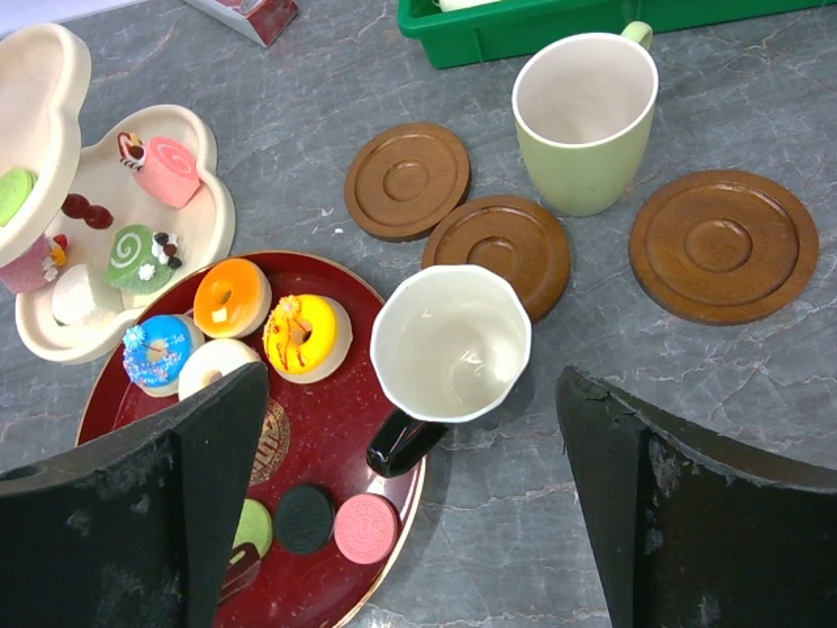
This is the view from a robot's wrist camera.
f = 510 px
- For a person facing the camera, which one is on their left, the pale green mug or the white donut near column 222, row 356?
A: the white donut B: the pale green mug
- B
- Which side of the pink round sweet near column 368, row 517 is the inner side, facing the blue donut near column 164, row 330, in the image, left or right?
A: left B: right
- A
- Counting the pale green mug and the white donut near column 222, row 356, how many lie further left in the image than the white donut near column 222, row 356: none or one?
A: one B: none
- B
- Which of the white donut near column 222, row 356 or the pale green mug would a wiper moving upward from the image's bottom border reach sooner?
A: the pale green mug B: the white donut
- B
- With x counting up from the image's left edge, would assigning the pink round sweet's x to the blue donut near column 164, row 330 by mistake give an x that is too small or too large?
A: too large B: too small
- A
